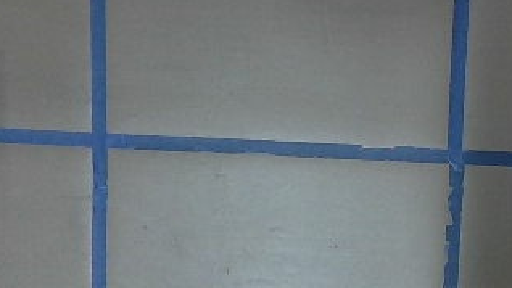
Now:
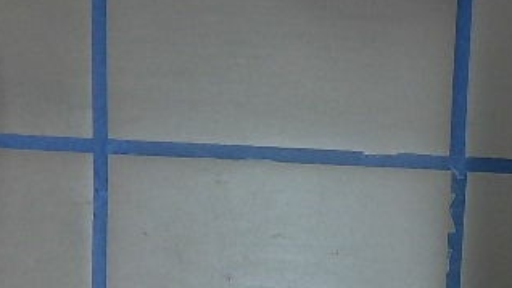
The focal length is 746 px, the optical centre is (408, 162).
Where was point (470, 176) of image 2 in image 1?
[468, 169]
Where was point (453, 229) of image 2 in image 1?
[451, 222]
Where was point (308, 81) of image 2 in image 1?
[306, 75]
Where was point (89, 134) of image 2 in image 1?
[88, 128]
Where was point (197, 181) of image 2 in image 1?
[196, 174]
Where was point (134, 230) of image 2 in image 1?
[133, 224]
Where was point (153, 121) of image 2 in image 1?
[152, 115]
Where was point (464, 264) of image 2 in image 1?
[462, 257]
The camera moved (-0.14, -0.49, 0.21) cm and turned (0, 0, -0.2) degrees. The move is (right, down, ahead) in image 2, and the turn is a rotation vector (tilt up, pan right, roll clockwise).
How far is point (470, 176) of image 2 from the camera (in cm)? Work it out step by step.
In image 1: (468, 169)
Lens distortion: small
Corrected for the turn = (468, 169) rotated by (0, 0, 0.2) degrees = (468, 169)
Shift in y = 169 - 176 = -7 px, too small to triangulate
Depth by eye: about 49.7 cm
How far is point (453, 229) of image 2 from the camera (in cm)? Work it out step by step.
In image 1: (451, 222)
Lens distortion: small
Corrected for the turn = (451, 222) rotated by (0, 0, 0.2) degrees = (451, 222)
Shift in y = 222 - 229 = -7 px, too small to triangulate
Depth by eye: about 50.1 cm
